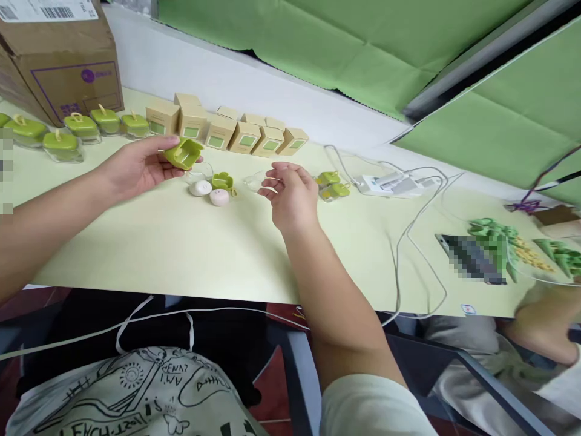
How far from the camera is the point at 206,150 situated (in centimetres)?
41.4

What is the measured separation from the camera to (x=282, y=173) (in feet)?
0.943

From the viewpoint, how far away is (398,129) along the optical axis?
2.198ft

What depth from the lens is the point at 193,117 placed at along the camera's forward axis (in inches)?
13.84

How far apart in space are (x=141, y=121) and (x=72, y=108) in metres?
0.115

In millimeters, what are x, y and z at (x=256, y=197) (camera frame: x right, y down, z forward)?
(-69, -55, 401)

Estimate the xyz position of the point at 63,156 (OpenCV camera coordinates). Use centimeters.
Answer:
(-34.7, -13.1, 20.4)

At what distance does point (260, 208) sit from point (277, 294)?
0.674 feet

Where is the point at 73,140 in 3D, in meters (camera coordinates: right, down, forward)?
(-0.322, -0.161, 0.204)

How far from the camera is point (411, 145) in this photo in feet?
2.482

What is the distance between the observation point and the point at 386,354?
310 mm

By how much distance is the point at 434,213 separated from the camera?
0.763m

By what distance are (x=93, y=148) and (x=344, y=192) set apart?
0.534 meters

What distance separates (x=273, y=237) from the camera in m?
0.375

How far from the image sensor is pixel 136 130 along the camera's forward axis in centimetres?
29.7

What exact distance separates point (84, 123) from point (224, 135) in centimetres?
25.7
